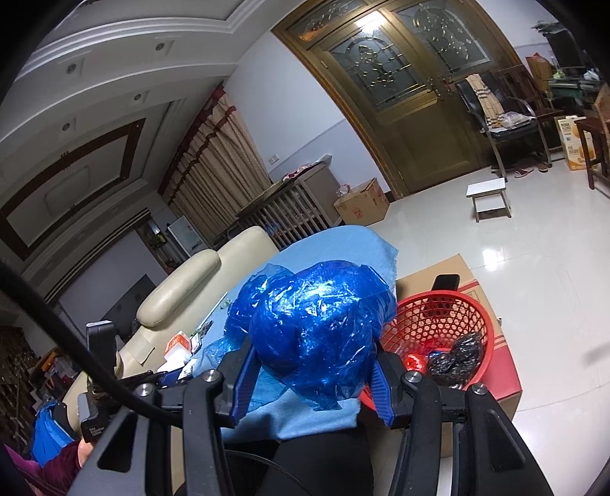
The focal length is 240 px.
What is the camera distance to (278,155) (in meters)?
2.806

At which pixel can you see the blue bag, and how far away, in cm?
[317,336], 8.9 cm

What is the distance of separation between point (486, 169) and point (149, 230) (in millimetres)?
5651

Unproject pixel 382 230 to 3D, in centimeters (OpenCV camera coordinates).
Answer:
(69.2, -35.3, 210.3)

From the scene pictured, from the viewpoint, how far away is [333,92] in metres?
2.006

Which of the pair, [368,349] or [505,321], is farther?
[505,321]

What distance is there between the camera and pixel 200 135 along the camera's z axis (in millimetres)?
2970

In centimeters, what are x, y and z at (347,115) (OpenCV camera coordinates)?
(41.2, -164.8, 212.5)

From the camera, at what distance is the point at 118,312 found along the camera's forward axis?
314.6 centimetres

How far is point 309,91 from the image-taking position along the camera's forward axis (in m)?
2.102

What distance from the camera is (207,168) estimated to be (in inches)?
131.82

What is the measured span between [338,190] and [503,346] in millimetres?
2492

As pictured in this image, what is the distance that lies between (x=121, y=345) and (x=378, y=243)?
3000 mm

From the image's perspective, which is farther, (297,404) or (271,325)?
(297,404)

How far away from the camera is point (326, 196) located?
243.6 centimetres

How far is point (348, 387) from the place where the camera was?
3.69 inches

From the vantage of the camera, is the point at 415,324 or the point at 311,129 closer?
the point at 415,324

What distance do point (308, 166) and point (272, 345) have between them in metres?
2.572
